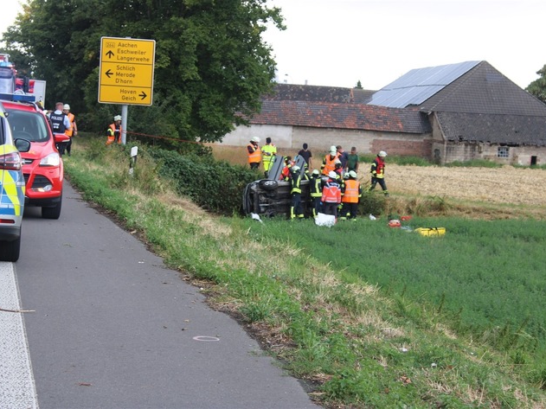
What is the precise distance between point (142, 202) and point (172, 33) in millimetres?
26732

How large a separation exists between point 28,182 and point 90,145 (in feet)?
43.2

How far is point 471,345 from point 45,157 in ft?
25.1

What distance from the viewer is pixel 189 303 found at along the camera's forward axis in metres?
7.84

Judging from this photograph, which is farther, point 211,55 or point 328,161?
point 211,55

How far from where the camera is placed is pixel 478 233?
2074 centimetres

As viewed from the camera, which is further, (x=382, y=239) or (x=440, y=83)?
(x=440, y=83)

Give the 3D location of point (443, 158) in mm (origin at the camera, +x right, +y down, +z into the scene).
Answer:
(12924, -3477, 61966)

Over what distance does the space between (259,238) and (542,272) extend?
5.31 meters

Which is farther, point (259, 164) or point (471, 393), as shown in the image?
point (259, 164)

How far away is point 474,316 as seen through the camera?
11387 mm

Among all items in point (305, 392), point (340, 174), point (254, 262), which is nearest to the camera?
point (305, 392)

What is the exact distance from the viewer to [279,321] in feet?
23.1

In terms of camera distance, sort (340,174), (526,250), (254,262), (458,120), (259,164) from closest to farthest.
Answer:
(254,262), (526,250), (340,174), (259,164), (458,120)

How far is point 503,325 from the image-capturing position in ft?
36.2

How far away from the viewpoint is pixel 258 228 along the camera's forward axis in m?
18.3

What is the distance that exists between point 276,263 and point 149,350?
4753 mm

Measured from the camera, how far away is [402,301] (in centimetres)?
1079

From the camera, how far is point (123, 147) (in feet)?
76.6

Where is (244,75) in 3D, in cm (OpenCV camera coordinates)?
(-148, -666, 4218)

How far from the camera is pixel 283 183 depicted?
2367 cm

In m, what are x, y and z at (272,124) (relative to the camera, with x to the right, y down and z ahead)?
(-0.07, -6.30, 63.84)

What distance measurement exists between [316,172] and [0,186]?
14.3 metres
